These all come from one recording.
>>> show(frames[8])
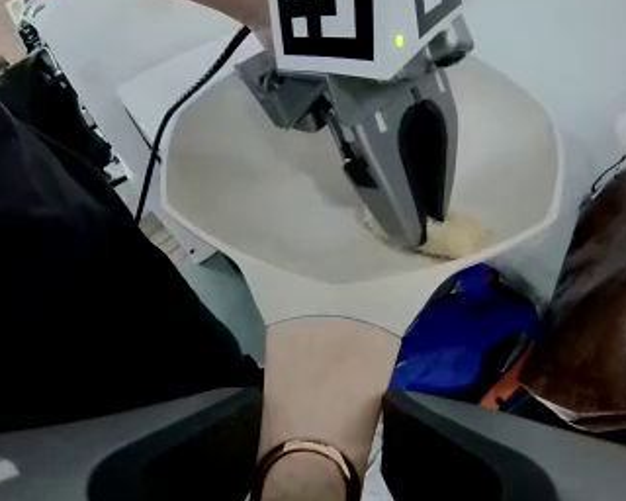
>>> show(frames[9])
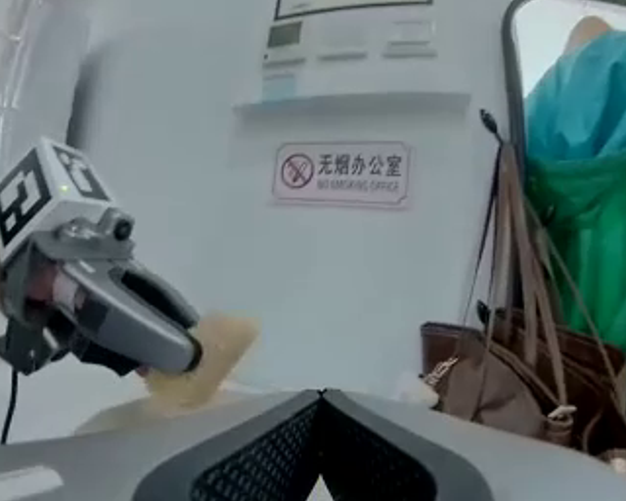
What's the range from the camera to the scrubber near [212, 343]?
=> around 177 mm
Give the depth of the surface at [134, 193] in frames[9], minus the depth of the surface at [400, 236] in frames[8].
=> 470 mm
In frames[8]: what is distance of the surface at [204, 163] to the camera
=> around 230 mm
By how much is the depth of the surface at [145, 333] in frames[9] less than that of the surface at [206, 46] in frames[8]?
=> 423 mm
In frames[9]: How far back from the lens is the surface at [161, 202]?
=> around 636 mm
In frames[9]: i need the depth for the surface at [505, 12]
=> around 344 mm
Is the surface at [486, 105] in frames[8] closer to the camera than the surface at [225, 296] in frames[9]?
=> yes
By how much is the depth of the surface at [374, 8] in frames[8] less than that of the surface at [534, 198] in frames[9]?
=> 281 mm
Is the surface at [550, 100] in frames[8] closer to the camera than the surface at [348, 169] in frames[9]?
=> yes
